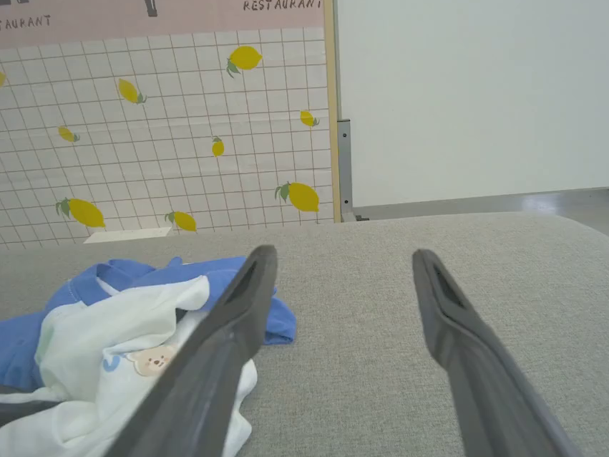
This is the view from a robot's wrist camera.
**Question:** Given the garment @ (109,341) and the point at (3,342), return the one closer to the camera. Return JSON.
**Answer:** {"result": "garment @ (109,341)"}

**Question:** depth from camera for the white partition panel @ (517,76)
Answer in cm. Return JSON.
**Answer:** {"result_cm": 100}

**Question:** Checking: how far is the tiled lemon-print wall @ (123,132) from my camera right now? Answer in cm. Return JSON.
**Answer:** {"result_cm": 89}

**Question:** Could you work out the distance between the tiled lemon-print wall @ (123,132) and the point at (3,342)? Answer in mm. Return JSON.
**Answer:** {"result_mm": 707}

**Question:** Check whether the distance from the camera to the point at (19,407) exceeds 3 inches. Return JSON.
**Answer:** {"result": true}

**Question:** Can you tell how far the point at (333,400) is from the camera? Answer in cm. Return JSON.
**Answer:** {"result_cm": 23}

